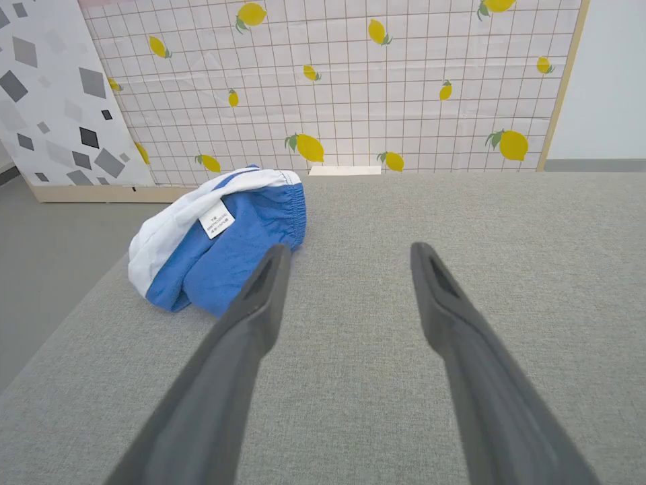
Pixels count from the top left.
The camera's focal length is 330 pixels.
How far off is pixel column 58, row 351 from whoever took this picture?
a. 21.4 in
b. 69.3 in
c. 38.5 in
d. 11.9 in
d. 11.9 in
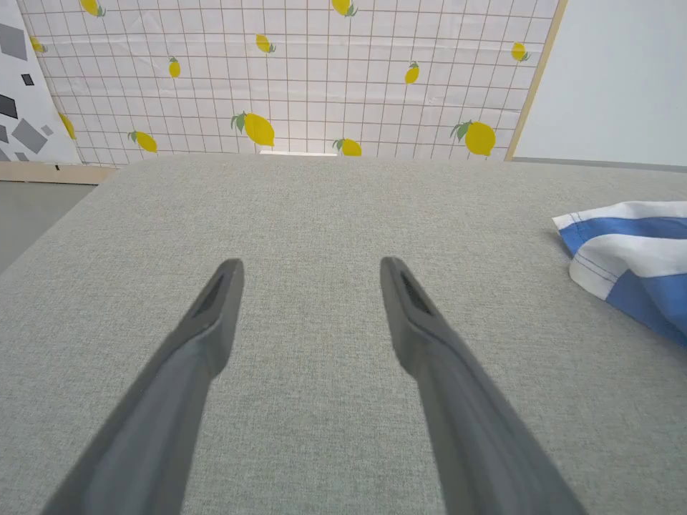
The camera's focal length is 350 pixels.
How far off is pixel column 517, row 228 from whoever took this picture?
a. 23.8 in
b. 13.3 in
b. 13.3 in
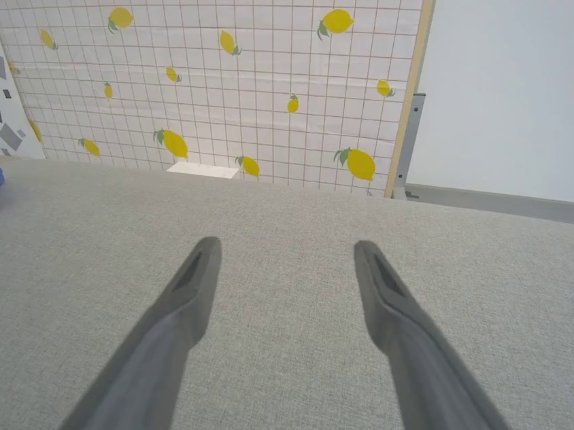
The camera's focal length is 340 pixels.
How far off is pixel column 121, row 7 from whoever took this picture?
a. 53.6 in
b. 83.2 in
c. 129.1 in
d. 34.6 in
d. 34.6 in
